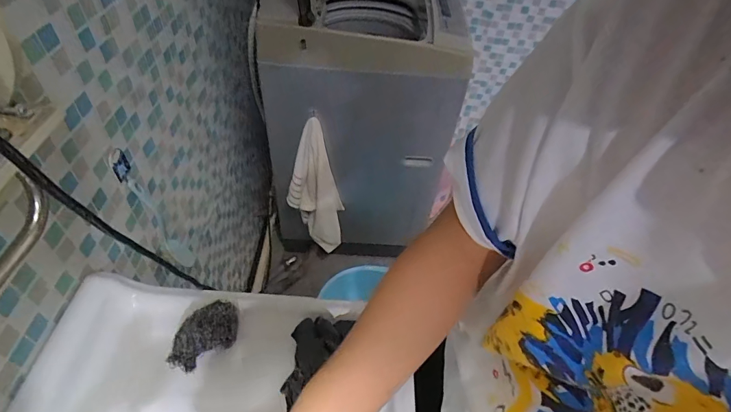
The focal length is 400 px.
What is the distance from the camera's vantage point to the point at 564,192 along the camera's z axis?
0.256m

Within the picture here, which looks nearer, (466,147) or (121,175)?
(466,147)

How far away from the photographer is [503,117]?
0.955 ft

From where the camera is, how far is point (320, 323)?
0.548 m

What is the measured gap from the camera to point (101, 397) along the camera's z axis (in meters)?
0.495

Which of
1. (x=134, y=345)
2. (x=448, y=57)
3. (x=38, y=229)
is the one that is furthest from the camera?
(x=448, y=57)

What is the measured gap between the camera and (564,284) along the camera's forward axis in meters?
0.266

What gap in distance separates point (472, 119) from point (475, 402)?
158.6 cm

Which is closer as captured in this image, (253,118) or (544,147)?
(544,147)

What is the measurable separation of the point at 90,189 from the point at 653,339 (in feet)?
2.152

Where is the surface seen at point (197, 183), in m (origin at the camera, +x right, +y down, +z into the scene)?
(-0.409, -0.054, 0.967)

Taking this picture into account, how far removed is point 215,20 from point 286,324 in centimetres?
87.6

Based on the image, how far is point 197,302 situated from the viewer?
581mm

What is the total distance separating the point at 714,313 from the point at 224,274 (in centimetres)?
117.3

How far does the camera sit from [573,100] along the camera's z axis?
0.754 ft

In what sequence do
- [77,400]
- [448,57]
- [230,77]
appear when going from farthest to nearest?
[230,77] → [448,57] → [77,400]

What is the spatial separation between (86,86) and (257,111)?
83.7 centimetres

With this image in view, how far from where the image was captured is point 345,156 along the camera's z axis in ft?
4.001

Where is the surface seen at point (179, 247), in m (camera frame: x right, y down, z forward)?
(-0.383, 0.085, 0.819)

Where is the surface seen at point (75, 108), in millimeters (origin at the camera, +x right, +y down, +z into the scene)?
(-386, -129, 529)

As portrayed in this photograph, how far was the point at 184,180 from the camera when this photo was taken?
2.951 feet

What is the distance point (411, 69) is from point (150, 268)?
747mm

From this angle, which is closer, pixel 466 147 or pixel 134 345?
pixel 466 147
